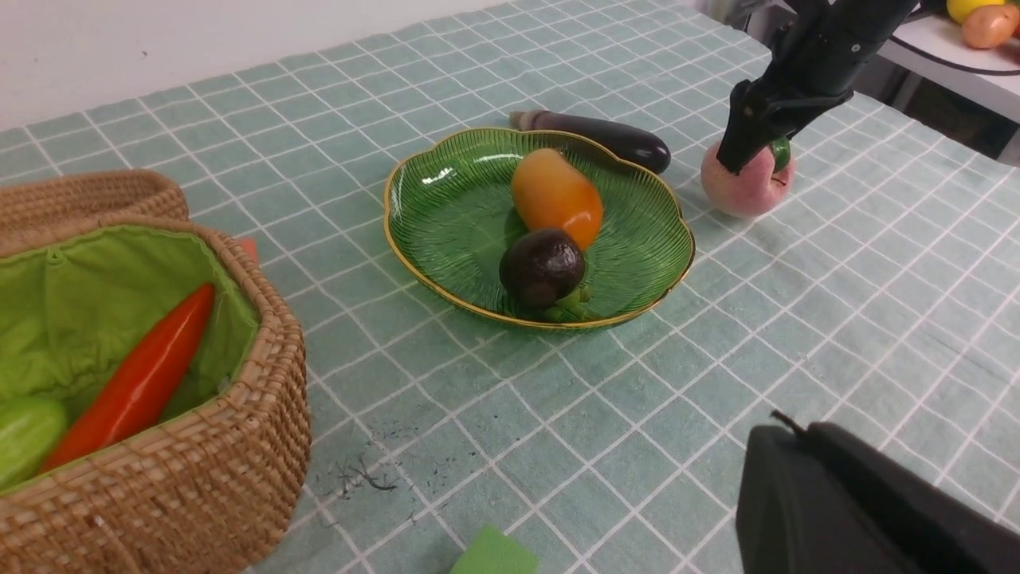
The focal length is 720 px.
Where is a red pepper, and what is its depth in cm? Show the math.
Location: (129, 405)
Endpoints: (116, 371), (163, 408)
Size in pixels = √((163 - 116)² + (408 - 371)²) = 60 px
Actual size ≈ 2.9 cm
Distance from the camera = focal length · actual size / size in pixels = 720 · 2.9 / 60 = 34.8 cm
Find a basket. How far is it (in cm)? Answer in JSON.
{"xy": [175, 503], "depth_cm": 29.4}
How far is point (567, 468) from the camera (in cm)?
43.2
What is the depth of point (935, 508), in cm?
8.9
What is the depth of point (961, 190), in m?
0.739
